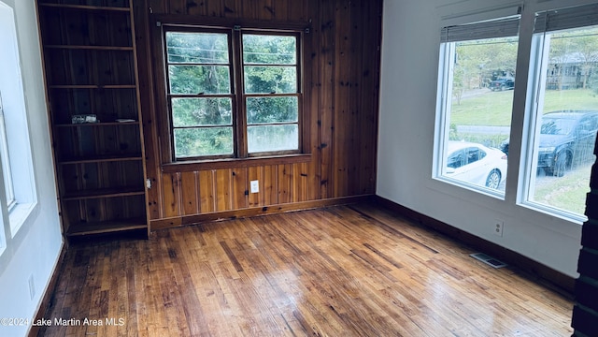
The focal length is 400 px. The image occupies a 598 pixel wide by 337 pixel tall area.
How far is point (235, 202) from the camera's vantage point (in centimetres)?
439

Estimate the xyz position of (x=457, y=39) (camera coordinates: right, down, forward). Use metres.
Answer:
(1.43, -1.16, 3.58)

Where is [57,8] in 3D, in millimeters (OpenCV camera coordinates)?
(-2047, -1350, 3361)

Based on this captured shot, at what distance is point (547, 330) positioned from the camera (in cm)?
233

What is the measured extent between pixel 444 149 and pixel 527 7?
1.43m

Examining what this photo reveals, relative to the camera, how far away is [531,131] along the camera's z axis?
3.02 meters

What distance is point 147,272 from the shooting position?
3.12 m

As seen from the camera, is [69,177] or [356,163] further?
[356,163]

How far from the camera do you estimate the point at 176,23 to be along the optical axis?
3816mm

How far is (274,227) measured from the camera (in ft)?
13.6

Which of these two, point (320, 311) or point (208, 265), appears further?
point (208, 265)

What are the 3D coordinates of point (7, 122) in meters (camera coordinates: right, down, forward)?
(-1.81, -0.29, 2.47)

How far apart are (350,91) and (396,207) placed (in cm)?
146

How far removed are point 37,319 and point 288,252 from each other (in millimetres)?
1857

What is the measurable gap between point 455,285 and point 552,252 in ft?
2.43

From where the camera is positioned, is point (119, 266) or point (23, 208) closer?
point (23, 208)

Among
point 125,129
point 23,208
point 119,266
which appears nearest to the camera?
point 23,208

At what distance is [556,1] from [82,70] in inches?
152

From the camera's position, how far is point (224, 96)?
412cm

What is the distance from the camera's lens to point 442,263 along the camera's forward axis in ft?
10.6

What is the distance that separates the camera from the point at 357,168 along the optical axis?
4910 mm

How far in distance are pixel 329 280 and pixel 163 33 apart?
277 centimetres

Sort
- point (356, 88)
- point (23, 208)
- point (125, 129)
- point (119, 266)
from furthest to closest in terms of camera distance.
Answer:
point (356, 88) > point (125, 129) > point (119, 266) > point (23, 208)
